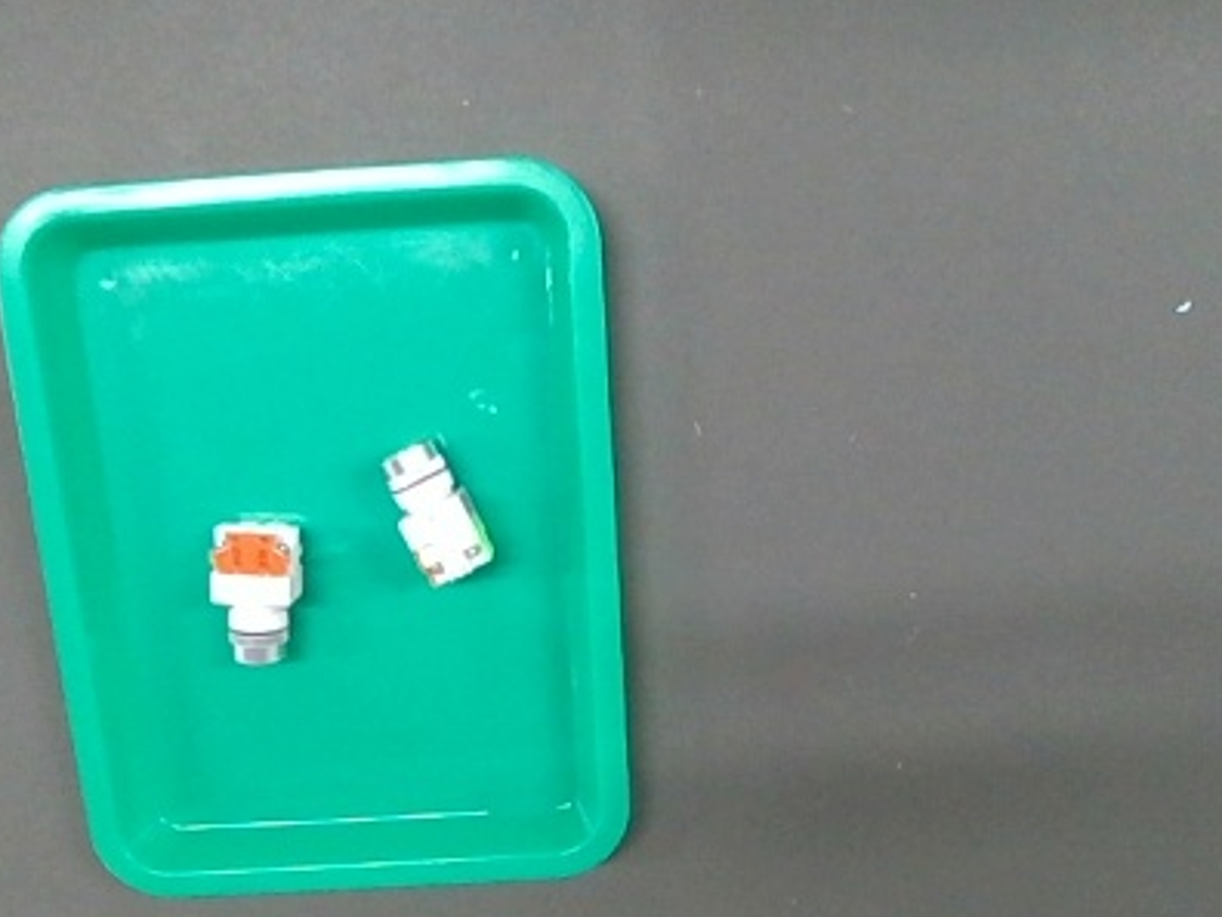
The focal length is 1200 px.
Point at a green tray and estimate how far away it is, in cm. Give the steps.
Position in the image: (232, 344)
Edges: (292, 173), (339, 888)
Size in pixels = √((339 - 292)² + (888 - 173)²) = 717 px
True size ≈ 33.1 cm
Depth = focal length × true size / size in pixels = 1200 × 33.1 / 717 = 55.4 cm
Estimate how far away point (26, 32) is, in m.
0.517
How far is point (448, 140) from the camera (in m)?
0.527
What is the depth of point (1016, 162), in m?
0.526
